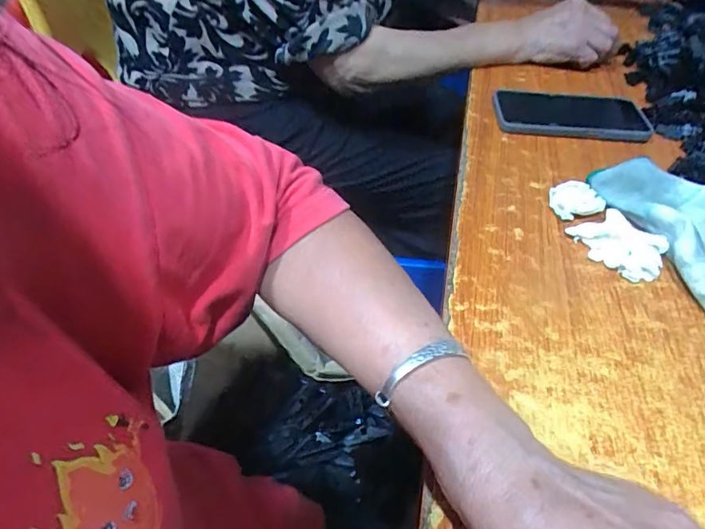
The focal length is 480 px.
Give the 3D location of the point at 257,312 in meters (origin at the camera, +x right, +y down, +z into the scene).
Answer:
(-0.154, 0.079, 0.802)

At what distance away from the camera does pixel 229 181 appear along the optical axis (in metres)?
0.26

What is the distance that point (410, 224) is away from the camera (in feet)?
2.38

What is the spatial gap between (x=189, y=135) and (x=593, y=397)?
0.28 m

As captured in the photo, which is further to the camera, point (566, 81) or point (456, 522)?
point (566, 81)

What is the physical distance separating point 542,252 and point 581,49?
0.40 metres

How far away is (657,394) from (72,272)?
1.072ft

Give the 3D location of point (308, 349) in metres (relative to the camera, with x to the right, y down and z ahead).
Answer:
(-0.069, 0.137, 0.781)

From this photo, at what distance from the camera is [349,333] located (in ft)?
0.83

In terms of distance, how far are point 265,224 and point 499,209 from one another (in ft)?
0.74

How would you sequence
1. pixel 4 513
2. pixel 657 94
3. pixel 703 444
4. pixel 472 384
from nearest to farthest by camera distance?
pixel 4 513 < pixel 472 384 < pixel 703 444 < pixel 657 94

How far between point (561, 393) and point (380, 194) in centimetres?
44.6

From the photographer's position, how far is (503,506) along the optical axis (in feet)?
0.61

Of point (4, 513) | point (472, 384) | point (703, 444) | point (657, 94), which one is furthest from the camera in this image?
point (657, 94)

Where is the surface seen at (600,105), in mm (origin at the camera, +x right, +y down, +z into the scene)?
(289, -186, 531)

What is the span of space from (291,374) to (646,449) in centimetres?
63.4

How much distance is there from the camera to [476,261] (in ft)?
1.18

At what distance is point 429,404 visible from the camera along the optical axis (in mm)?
218

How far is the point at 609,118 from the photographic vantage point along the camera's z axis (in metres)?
0.52

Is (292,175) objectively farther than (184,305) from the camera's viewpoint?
Yes

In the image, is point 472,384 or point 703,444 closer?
point 472,384

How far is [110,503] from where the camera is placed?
0.20 meters

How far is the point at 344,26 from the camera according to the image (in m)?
0.52
